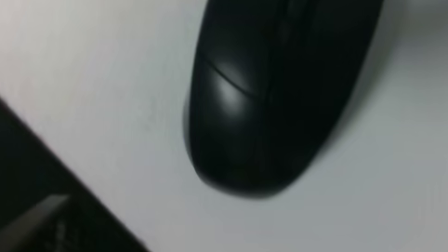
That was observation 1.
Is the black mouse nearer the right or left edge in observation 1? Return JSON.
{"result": "right"}

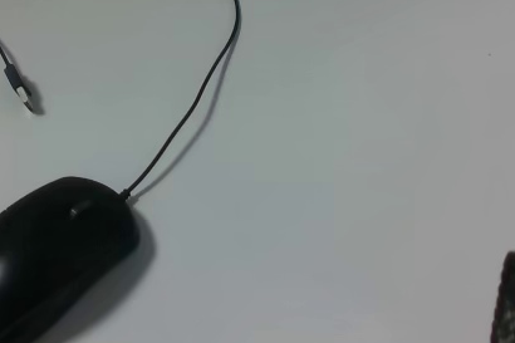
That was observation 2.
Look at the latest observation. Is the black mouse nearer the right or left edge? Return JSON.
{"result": "left"}

